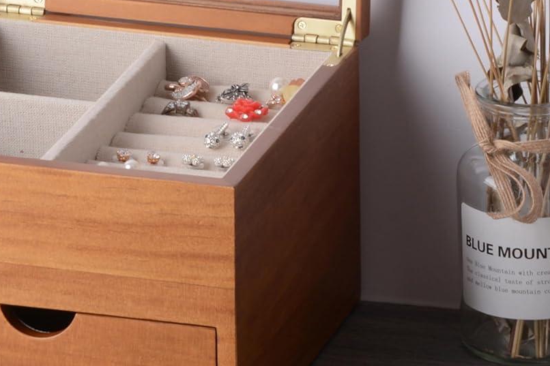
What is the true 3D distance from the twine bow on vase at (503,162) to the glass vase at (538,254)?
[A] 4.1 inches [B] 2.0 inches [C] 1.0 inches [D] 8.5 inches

B

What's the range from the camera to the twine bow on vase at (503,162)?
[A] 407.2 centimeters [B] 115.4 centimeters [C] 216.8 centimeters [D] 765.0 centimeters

B

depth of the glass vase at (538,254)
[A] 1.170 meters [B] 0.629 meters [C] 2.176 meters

A

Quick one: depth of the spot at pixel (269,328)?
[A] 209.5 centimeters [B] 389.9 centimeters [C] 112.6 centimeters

C

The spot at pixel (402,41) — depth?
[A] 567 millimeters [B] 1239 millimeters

B

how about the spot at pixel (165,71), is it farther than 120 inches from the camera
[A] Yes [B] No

B

